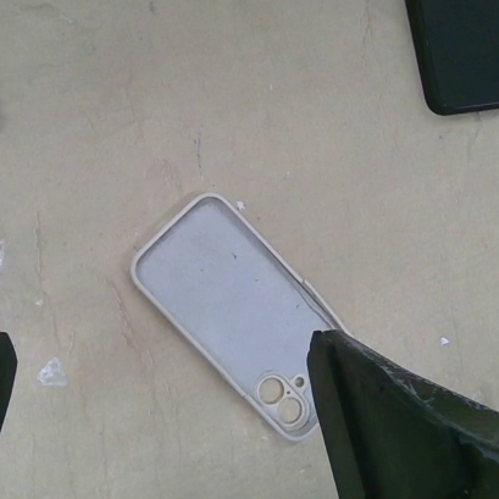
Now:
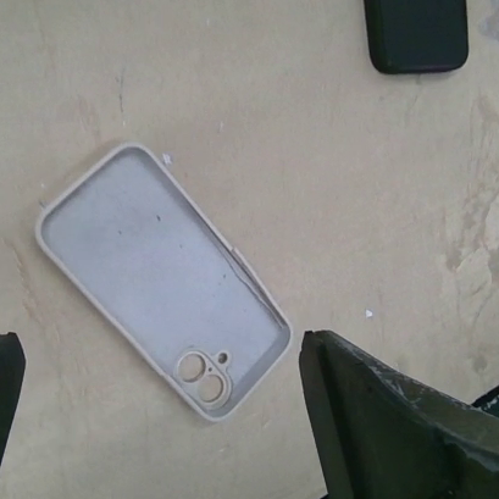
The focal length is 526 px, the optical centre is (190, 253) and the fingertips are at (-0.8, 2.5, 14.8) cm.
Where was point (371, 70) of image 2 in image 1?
[428, 112]
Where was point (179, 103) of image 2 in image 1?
[249, 157]
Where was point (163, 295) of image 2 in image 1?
[242, 324]
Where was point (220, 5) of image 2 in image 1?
[281, 71]
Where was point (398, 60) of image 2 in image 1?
[453, 101]
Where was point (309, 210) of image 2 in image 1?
[375, 244]
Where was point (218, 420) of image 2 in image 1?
[298, 439]
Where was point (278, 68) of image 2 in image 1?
[338, 120]
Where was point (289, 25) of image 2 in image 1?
[345, 81]
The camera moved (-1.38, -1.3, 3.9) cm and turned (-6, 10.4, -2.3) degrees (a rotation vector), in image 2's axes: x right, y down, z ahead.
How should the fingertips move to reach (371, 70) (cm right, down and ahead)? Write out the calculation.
Match in image 1: (428, 112)
Lens distortion: small
With the camera's turn undone = (428, 112) rotated by (6, -10.4, 2.3) degrees = (332, 70)
Parallax in x = 332 - 371 = -39 px
Pixels from centre = 332 - 190 = 142 px
Depth = (focal length * move right - pixels from centre * move ahead) / parallax = (526 * (-1.38) - 142 * 3.9) / (-39) = (-725.88 - 553.8) / (-39) = -1279.68 / (-39) = 32.8 cm
Right of the camera = (x - centre x) * depth / focal length = (371 - 190) * 32.8 / 526 = 11.3 cm
Down from the camera = (y - centre y) * depth / focal length = (70 - 253) * 32.8 / 526 = -11.4 cm
Offset = (right, down, depth) - fingertips = (11.3, -11.4, 32.8) - (-0.8, 2.5, 14.8) = (12.1, -13.9, 18.0) cm
Between the fingers? no
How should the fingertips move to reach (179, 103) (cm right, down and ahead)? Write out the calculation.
Match in image 1: (249, 157)
Lens distortion: small
With the camera's turn undone = (249, 157) rotated by (6, -10.4, 2.3) degrees = (158, 100)
Parallax in x = 158 - 179 = -21 px
Pixels from centre = 158 - 190 = -32 px
Depth = (focal length * move right - pixels from centre * move ahead) / parallax = (526 * (-1.38) - (-32) * 3.9) / (-21) = (-725.88 - (-124.8)) / (-21) = -601.08 / (-21) = 28.6 cm
Right of the camera = (x - centre x) * depth / focal length = (179 - 190) * 28.6 / 526 = -0.6 cm
Down from the camera = (y - centre y) * depth / focal length = (103 - 253) * 28.6 / 526 = -8.2 cm
Offset = (right, down, depth) - fingertips = (-0.6, -8.2, 28.6) - (-0.8, 2.5, 14.8) = (0.2, -10.7, 13.8) cm
Between the fingers? no
